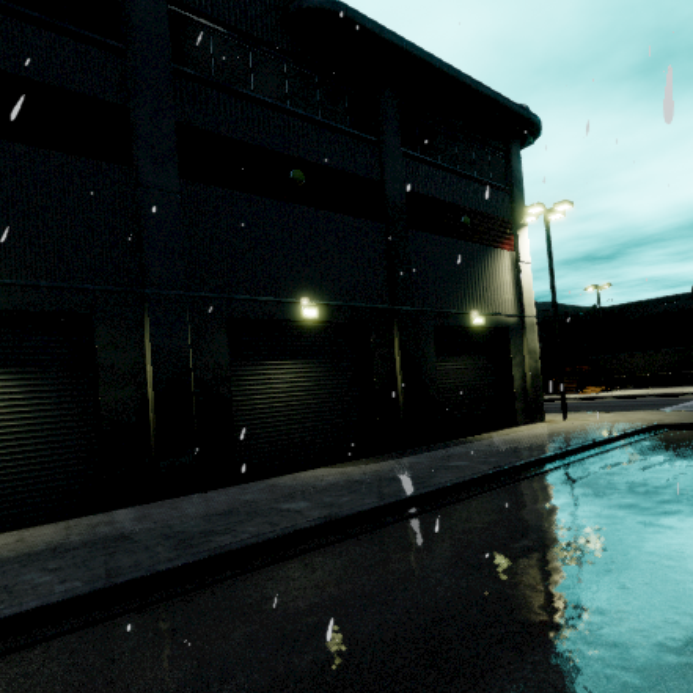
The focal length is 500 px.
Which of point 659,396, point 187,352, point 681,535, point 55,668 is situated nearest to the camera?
point 55,668

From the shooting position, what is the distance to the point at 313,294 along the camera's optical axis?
1562cm

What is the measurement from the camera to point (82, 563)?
303 inches

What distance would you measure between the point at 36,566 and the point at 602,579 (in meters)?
7.84

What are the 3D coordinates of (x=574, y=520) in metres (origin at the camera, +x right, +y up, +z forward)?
(3.78, -2.89, 7.79)

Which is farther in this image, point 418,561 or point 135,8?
point 135,8

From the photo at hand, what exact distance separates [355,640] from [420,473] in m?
7.49

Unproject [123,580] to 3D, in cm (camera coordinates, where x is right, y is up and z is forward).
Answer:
(-278, -299, 664)

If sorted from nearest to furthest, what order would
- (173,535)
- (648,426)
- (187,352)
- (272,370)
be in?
(173,535) → (187,352) → (272,370) → (648,426)

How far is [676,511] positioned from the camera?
7647 millimetres

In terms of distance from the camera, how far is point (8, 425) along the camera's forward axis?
1115 centimetres

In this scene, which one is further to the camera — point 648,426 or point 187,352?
point 648,426

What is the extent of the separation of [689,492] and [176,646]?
29.1ft

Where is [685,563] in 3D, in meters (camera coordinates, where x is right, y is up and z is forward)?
(4.17, -2.67, 5.60)

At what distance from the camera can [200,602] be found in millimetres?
6322

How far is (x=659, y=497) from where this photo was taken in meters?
8.60

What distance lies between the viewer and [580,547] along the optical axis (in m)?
6.56

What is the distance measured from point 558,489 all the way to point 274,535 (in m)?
5.98

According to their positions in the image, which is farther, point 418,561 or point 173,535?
point 173,535

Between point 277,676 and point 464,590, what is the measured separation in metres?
2.36

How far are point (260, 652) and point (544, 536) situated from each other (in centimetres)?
449

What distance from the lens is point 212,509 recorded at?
10.5 meters

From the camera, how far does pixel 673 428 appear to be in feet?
56.3
